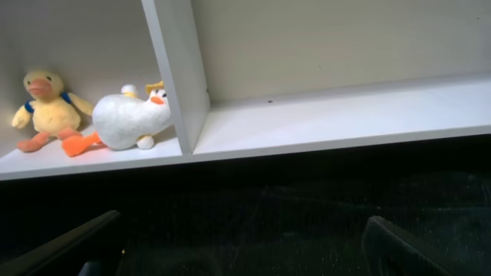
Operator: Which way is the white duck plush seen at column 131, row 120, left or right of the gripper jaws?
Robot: My answer: left.
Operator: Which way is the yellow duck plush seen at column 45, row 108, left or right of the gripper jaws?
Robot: My answer: left.
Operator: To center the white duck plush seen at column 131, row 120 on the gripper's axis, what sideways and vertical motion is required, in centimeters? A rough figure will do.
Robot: It's 15 centimeters left and 6 centimeters down.
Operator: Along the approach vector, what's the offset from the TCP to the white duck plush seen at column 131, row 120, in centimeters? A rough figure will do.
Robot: About 23 centimeters, forward only.
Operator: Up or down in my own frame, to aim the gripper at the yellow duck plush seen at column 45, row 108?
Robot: Go down.
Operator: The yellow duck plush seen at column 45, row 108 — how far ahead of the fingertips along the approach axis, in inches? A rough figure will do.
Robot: 12 inches.
